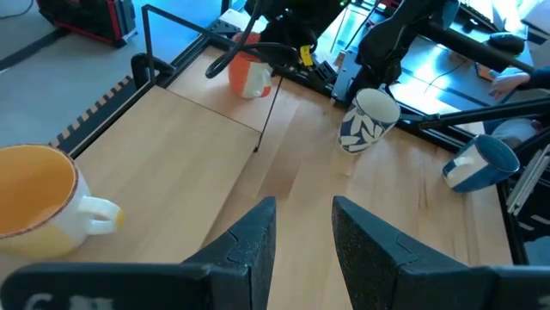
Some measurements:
In the left-right direction, how far is the yellow-orange mug from the fingers? Roughly is fine.
Left: 9 inches.
How far is the yellow-orange mug from where the picture was taken? Roughly is fine.
About 10 inches.
